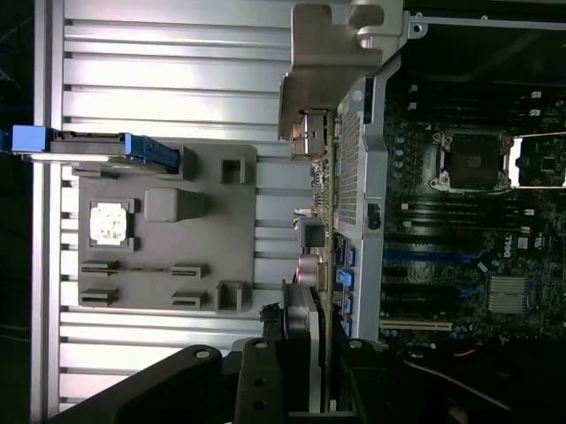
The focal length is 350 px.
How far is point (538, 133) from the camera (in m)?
0.411
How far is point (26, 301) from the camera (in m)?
1.315
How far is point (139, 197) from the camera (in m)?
0.429
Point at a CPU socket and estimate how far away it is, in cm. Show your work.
Pixel: (472, 156)
Opposite edges: (438, 160), (508, 164)
Apparent size = sqrt((508 - 438)**2 + (164 - 160)**2) = 70 px
Physical size ~ 8.3 cm
Distance from the camera = focal length * physical size / apparent size = 350 * 8.3 / 70 = 41.5 cm
